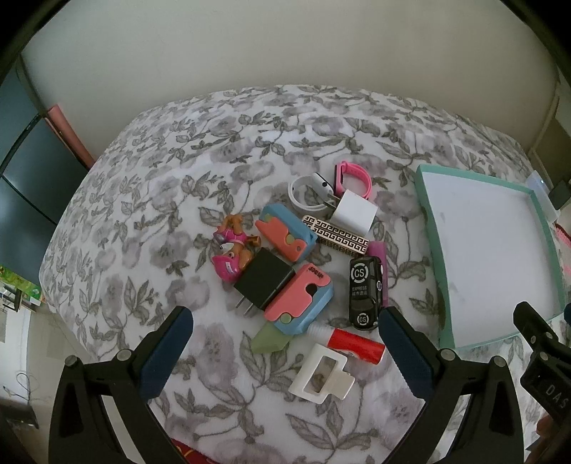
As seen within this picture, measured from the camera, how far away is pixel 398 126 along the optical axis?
1.051 ft

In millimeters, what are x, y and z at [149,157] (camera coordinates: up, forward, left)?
(197, 400, 306)

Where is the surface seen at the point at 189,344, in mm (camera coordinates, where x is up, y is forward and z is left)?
(-113, 213, 107)

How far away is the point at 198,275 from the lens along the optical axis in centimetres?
25.1

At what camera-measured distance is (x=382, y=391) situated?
6.46 inches

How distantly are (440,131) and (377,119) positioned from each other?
13.4cm

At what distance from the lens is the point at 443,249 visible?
0.702 ft

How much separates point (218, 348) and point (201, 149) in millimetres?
344

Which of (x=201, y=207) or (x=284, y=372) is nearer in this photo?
(x=284, y=372)

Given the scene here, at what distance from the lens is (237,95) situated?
0.463 meters

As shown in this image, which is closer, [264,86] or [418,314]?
[418,314]

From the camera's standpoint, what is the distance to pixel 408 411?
0.146 m

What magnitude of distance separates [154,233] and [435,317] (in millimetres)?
389

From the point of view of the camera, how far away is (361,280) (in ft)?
0.625

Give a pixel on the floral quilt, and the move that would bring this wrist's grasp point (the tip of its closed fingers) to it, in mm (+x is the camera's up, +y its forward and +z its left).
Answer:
[150, 200], offset (114, 199, 236)

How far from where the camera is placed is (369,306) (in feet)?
0.603

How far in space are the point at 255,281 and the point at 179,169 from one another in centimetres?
26.2
